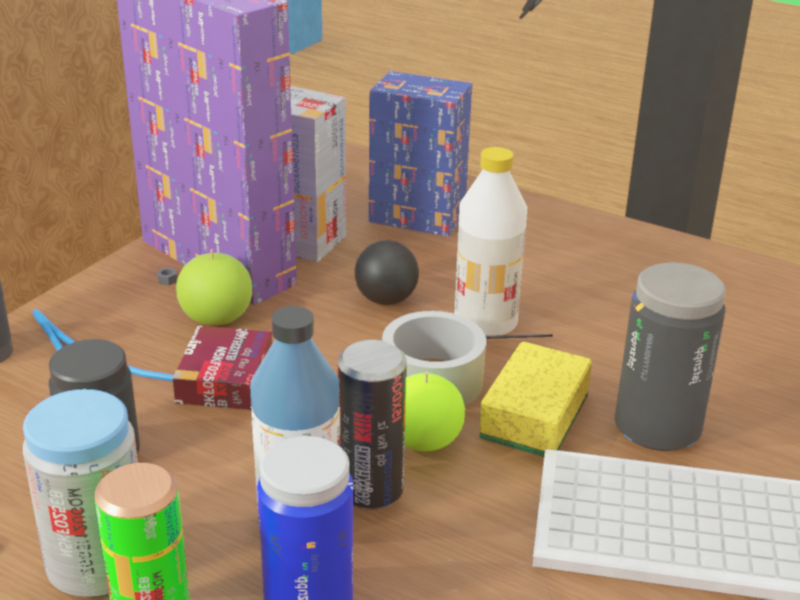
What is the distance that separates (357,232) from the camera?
52.89 inches

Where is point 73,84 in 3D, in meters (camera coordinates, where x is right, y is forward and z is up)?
(-0.415, 1.486, 0.274)

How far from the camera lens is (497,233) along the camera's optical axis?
1102 millimetres

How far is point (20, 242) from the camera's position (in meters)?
1.49

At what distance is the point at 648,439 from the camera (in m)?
1.00

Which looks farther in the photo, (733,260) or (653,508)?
(733,260)

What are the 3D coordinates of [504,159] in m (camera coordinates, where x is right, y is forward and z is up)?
(0.097, 1.083, 0.130)

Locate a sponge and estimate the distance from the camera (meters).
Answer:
(535,399), 1.005 meters

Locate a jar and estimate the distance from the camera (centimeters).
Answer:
(69, 479), 79.0 centimeters

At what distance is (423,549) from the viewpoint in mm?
903

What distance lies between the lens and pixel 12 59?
138.9cm

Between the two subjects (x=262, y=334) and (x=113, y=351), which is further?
(x=262, y=334)

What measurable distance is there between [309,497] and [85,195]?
91.9cm

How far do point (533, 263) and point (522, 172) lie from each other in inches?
93.03

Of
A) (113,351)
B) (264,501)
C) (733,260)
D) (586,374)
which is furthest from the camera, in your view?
(733,260)

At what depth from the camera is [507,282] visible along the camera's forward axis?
3.721 ft

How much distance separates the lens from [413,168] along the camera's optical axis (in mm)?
1309

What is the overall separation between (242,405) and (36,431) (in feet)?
0.90

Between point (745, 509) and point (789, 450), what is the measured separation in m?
0.11
